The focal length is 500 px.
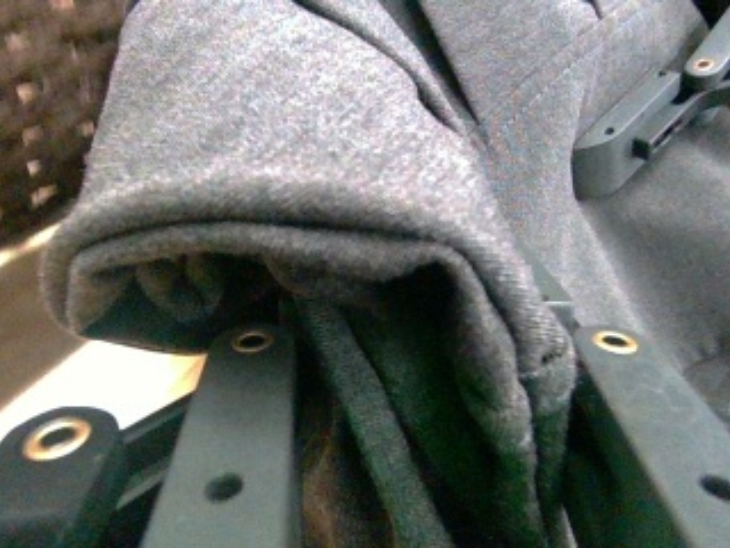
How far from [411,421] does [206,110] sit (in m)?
0.051

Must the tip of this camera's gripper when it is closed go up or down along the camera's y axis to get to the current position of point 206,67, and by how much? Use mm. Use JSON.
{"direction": "up", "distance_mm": 25}

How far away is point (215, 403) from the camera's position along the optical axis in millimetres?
63

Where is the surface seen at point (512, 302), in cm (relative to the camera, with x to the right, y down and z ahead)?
(1.8, 0.4, 6.1)

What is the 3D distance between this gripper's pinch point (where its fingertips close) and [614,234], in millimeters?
102

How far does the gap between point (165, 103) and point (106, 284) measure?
0.027 metres

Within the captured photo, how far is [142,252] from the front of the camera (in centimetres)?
6.1

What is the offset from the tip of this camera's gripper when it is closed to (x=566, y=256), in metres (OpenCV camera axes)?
(0.058, -0.001, 0.050)

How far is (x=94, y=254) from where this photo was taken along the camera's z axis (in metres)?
0.063

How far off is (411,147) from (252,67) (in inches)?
1.01

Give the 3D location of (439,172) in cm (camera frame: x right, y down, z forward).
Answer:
(0.9, -1.3, 6.3)

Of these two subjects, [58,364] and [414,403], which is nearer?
[414,403]

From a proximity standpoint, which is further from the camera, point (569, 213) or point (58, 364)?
point (569, 213)

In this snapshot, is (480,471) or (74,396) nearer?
(480,471)

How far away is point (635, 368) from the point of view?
0.066 meters

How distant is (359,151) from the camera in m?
0.061

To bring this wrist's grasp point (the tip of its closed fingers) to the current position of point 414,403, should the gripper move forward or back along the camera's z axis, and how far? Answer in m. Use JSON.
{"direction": "back", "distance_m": 0.039}

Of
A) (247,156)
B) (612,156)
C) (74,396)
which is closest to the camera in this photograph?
(247,156)

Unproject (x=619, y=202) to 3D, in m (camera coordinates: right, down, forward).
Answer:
(0.088, -0.025, 0.170)

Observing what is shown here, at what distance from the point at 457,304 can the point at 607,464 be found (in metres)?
0.027

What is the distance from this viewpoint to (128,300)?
0.263ft

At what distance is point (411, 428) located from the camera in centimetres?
6.9

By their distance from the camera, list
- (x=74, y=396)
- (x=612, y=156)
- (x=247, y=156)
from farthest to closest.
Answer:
(x=612, y=156), (x=74, y=396), (x=247, y=156)

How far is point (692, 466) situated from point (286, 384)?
4.7cm

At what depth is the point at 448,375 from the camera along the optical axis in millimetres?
69

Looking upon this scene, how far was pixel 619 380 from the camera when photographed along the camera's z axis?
0.064 meters

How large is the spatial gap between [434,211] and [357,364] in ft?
0.084
